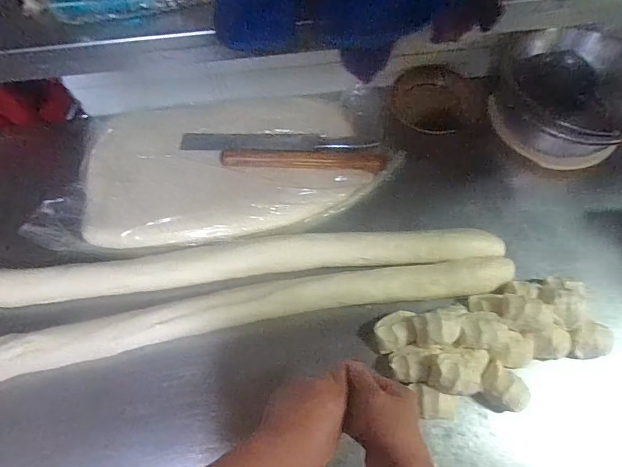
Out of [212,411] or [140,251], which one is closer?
[212,411]

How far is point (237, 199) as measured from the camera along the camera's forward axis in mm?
708

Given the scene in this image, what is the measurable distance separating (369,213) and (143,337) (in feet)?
1.427

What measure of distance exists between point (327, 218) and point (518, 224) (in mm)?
339

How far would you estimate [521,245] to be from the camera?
2.281ft

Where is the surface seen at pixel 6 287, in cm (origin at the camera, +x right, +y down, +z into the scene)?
(-49.5, 8.8, 64.9)

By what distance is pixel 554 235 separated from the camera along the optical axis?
27.73 inches

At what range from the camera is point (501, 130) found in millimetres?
785

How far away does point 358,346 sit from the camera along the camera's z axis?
0.636 metres

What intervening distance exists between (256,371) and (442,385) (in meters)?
0.286

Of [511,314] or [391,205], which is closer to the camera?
[511,314]

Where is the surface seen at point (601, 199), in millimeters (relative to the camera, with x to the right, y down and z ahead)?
(521, -61, 716)

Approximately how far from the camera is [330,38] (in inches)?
11.12

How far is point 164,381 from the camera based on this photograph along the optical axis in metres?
0.619

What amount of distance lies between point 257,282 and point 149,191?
26.1 centimetres

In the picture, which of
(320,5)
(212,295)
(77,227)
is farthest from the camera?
(77,227)

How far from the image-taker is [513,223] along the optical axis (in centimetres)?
71.0

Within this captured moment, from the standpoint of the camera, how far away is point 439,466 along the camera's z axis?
561 millimetres

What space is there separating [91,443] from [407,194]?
652 millimetres

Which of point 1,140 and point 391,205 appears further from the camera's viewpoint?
point 1,140

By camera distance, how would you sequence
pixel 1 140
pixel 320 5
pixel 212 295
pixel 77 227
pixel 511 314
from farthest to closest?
pixel 1 140, pixel 77 227, pixel 212 295, pixel 511 314, pixel 320 5

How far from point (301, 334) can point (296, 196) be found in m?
0.239

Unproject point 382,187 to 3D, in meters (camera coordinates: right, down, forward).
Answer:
(0.132, -0.085, 0.737)
